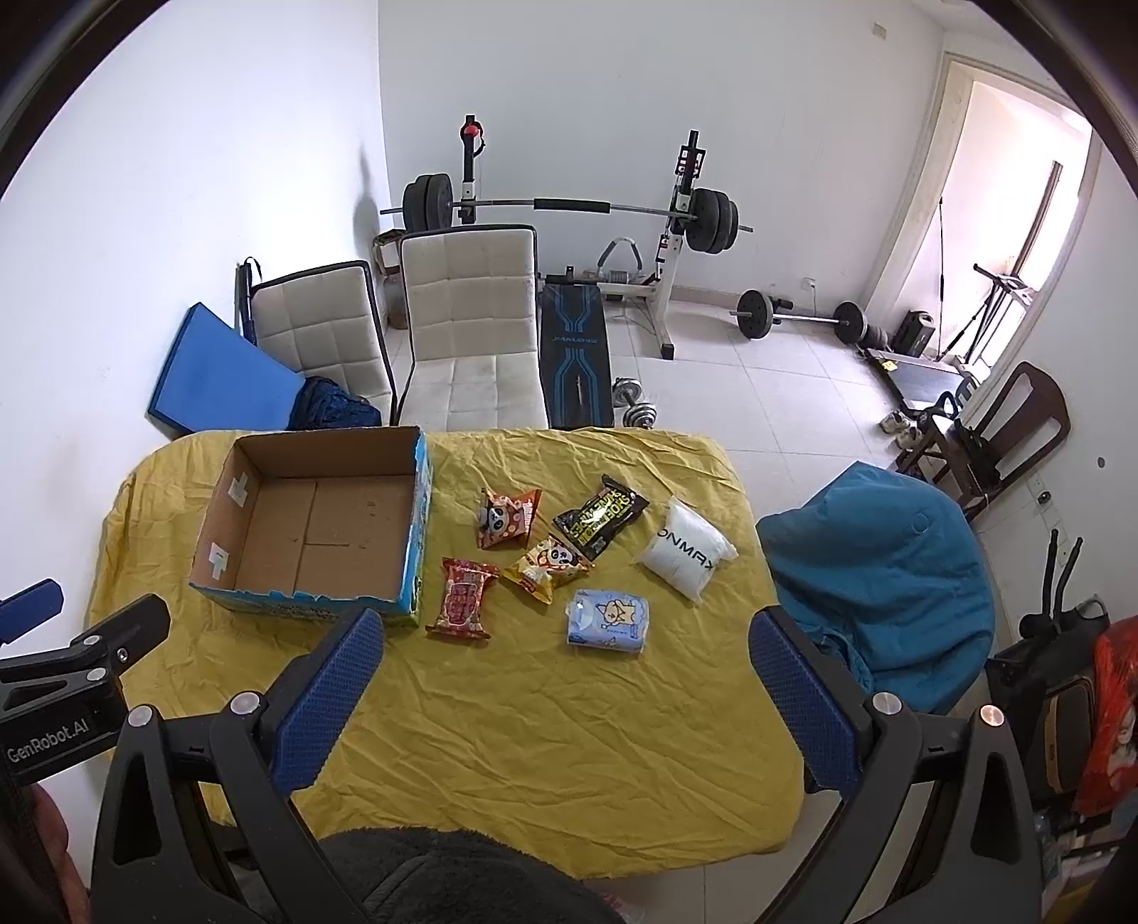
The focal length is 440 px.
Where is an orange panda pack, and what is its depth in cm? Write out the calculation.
Location: (507, 517)
Endpoints: (478, 518), (533, 520)
Size in pixels = sqrt((533 - 478)**2 + (520 - 518)**2) = 55 px
Real size ~ 7.7 cm
Distance = focal length * real size / size in pixels = 440 * 7.7 / 55 = 61.6 cm
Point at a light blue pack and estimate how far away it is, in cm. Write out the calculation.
Location: (609, 620)
Endpoints: (566, 614), (648, 625)
Size in pixels = sqrt((648 - 566)**2 + (625 - 614)**2) = 83 px
Real size ~ 10.2 cm
Distance = focal length * real size / size in pixels = 440 * 10.2 / 83 = 54.1 cm
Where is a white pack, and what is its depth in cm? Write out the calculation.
Location: (687, 555)
Endpoints: (664, 580), (708, 522)
Size in pixels = sqrt((708 - 664)**2 + (580 - 522)**2) = 73 px
Real size ~ 9.9 cm
Distance = focal length * real size / size in pixels = 440 * 9.9 / 73 = 59.7 cm
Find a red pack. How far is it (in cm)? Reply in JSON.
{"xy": [463, 595], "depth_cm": 53.1}
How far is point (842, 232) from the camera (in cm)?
177.1
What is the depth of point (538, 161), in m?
1.56
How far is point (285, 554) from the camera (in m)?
0.54
